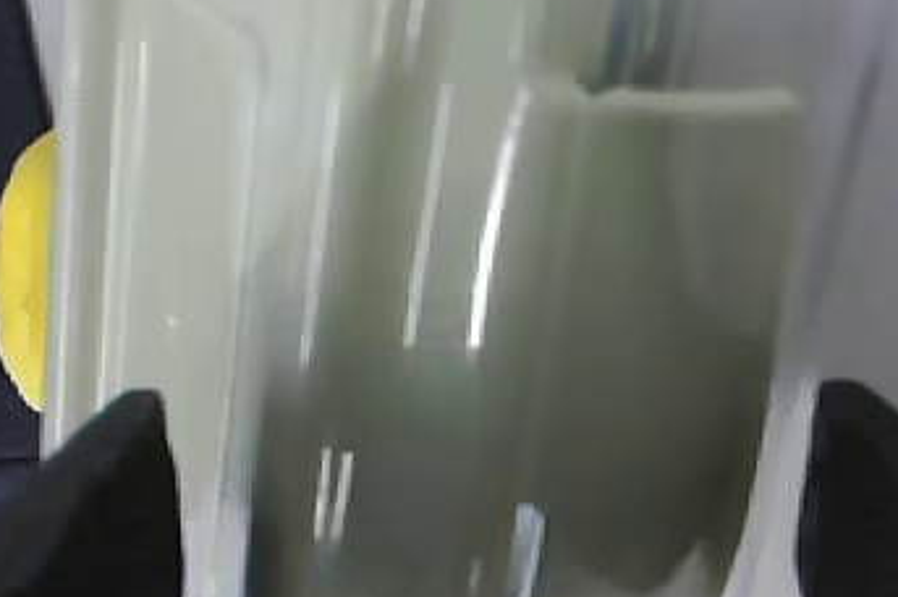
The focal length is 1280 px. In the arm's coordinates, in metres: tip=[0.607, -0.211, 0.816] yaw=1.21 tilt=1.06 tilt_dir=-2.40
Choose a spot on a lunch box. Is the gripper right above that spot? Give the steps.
Lunch box: at (438, 226)
Where the gripper would land: (480, 472)
Offset right in the picture ≈ 0.021 m (measured parallel to the ground, though from here the point appears left of the landing spot)
Offset up in the picture ≈ 0.025 m
Picture right, in the arm's axes = (cos(yaw), sin(yaw)) = (cos(1.21), sin(1.21)) = (0.353, 0.936)
Picture up, in the arm's axes = (-sin(yaw), cos(yaw)) = (-0.936, 0.353)
Move = offset right × picture right + offset up × picture up = 0.021 × (0.353, 0.936) + 0.025 × (-0.936, 0.353) = (-0.016, 0.028) m
New position = tip + move = (0.607, -0.211) + (-0.016, 0.028) = (0.591, -0.183) m
Length of the move = √((-0.016)² + 0.028²) = 0.032 m
Lined up (within 0.02 m)? 0.032 ≥ 0.02, so no
